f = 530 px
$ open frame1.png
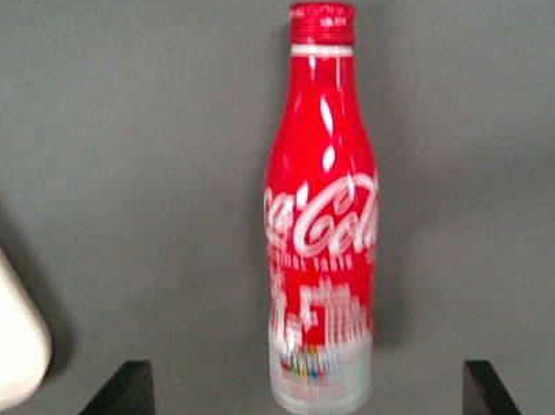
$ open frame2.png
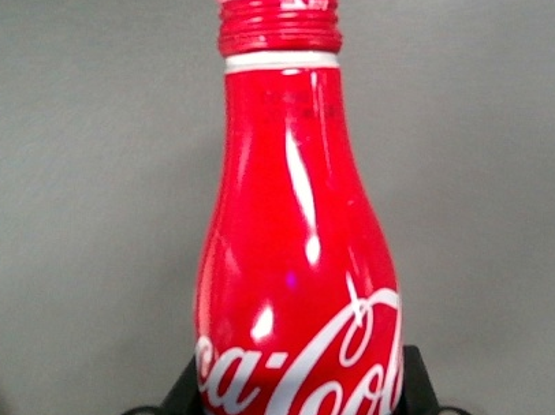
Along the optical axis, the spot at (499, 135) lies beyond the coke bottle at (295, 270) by 17.2cm.
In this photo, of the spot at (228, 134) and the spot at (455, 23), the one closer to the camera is the spot at (228, 134).
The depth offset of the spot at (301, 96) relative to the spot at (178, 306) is -18.8cm.
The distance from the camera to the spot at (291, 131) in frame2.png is 11.4cm.
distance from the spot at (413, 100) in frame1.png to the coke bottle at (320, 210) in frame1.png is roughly 8.0cm
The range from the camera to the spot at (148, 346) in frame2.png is 30.7cm.
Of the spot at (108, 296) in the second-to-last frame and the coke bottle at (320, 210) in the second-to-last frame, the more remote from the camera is the spot at (108, 296) in the second-to-last frame.
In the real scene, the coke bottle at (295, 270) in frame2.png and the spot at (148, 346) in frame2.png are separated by 21.9cm, point to point.
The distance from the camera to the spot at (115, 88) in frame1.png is 25.5cm.
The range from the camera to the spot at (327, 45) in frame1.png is 20.6cm.
